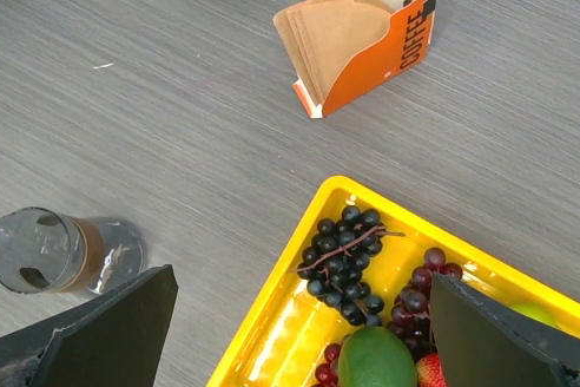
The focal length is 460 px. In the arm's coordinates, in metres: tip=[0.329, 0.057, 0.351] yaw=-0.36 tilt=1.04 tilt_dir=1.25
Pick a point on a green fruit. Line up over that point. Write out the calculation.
Green fruit: pixel (375, 362)
Where the gripper would land: (327, 296)
Error right in the image ~ 0.041 m
Error up in the image ~ -0.053 m
Image right, in the arm's axes = (cos(yaw), sin(yaw)) = (cos(-0.36), sin(-0.36)) = (0.936, -0.352)
Image up, in the arm's axes = (-sin(yaw), cos(yaw)) = (0.352, 0.936)
Move = error right * image right + error up * image up = 0.041 * (0.936, -0.352) + (-0.053) * (0.352, 0.936) = (0.020, -0.064) m
New position = tip + move = (0.329, 0.057) + (0.020, -0.064) = (0.349, -0.007) m
Length of the move = sqrt(0.020**2 + (-0.064)**2) = 0.067 m
Lined up to begin with (within 0.02 m)? 0.067 >= 0.02, so no
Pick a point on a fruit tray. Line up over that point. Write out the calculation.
Fruit tray: pixel (263, 376)
Where the gripper would land: (327, 296)
Error right in the image ~ -0.066 m
Error up in the image ~ -0.081 m
Image right, in the arm's axes = (cos(yaw), sin(yaw)) = (cos(-0.36), sin(-0.36)) = (0.936, -0.352)
Image up, in the arm's axes = (-sin(yaw), cos(yaw)) = (0.352, 0.936)
Move = error right * image right + error up * image up = -0.066 * (0.936, -0.352) + (-0.081) * (0.352, 0.936) = (-0.090, -0.053) m
New position = tip + move = (0.329, 0.057) + (-0.090, -0.053) = (0.239, 0.004) m
Length of the move = sqrt((-0.090)**2 + (-0.053)**2) = 0.104 m
Lined up to begin with (within 0.02 m)? 0.104 >= 0.02, so no
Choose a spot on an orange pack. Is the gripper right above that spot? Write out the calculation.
Orange pack: pixel (349, 38)
Where the gripper would land: (327, 296)
Error right in the image ~ 0.023 m
Error up in the image ~ 0.250 m
Image right, in the arm's axes = (cos(yaw), sin(yaw)) = (cos(-0.36), sin(-0.36)) = (0.936, -0.352)
Image up, in the arm's axes = (-sin(yaw), cos(yaw)) = (0.352, 0.936)
Move = error right * image right + error up * image up = 0.023 * (0.936, -0.352) + 0.250 * (0.352, 0.936) = (0.110, 0.226) m
New position = tip + move = (0.329, 0.057) + (0.110, 0.226) = (0.439, 0.283) m
Length of the move = sqrt(0.110**2 + 0.226**2) = 0.251 m
Lined up (within 0.02 m)? 0.251 >= 0.02, so no
